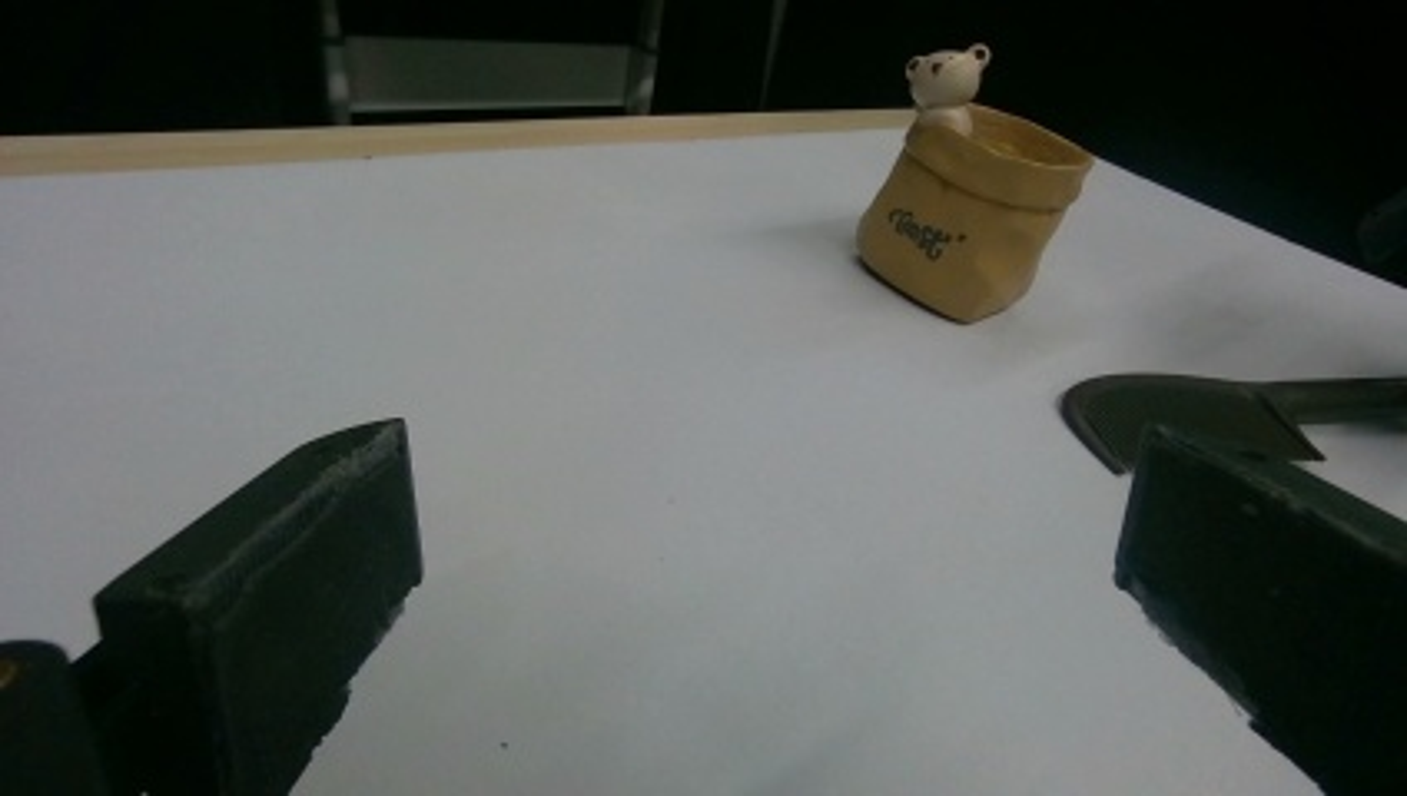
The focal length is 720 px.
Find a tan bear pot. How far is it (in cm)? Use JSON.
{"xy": [963, 213], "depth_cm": 30.4}
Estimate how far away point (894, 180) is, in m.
0.331
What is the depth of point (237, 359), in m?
0.221
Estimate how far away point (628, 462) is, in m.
0.221
